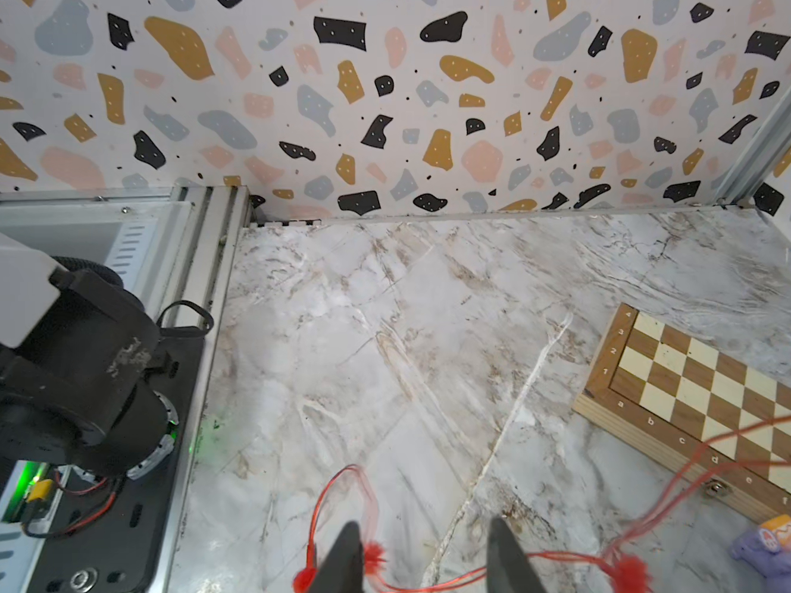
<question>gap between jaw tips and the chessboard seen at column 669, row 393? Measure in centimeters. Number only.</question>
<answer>33.1</answer>
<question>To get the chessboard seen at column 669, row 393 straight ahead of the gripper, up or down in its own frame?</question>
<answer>down</answer>
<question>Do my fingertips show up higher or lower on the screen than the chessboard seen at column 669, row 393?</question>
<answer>lower</answer>
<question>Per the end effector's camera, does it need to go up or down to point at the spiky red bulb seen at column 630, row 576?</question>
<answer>down</answer>
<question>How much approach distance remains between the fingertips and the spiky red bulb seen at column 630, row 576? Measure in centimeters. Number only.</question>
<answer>11.9</answer>
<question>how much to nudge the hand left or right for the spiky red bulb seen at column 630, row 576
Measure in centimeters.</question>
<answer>right: 14.8</answer>
